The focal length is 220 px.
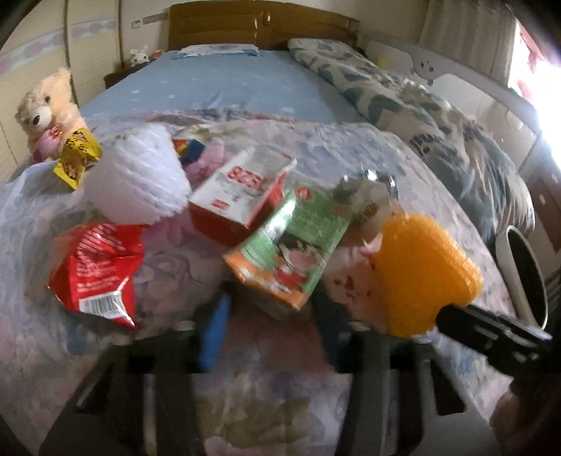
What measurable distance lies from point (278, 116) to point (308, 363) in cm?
47.5

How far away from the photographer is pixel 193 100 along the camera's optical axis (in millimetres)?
535

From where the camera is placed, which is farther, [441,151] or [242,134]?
[441,151]

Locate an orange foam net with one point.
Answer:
(424, 269)

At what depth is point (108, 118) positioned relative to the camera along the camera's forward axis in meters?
0.401

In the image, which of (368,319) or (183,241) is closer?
(368,319)

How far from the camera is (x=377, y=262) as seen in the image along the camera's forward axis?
0.489 ft

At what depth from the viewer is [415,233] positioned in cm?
10.8

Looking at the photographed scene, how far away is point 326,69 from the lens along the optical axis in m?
0.859

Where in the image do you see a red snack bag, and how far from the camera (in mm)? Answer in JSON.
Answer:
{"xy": [96, 273], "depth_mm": 99}

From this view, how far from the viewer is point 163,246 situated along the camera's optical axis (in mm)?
148

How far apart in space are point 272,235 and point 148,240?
0.325 ft

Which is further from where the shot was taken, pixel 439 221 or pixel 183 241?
pixel 439 221

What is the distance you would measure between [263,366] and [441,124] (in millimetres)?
660

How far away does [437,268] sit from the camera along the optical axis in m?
0.094

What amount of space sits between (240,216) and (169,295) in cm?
7.0

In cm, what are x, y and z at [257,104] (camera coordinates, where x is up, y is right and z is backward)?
(35.6, -3.6, -53.5)

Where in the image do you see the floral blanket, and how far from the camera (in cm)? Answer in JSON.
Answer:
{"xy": [245, 403], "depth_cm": 9.1}

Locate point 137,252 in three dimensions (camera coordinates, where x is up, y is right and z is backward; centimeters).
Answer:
(-1.4, -8.7, -12.2)

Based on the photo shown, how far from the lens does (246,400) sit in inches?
3.63

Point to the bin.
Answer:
[519,277]

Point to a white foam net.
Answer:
(136, 182)

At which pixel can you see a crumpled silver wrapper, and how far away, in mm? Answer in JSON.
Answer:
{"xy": [367, 196], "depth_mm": 140}
